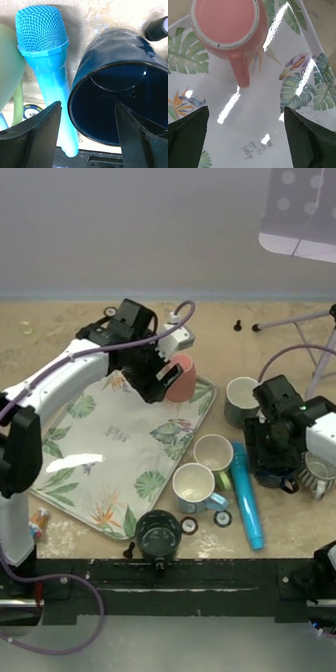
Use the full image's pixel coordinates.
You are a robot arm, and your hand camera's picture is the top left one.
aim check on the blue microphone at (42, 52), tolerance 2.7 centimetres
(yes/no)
no

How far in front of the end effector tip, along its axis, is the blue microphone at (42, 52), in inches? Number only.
1

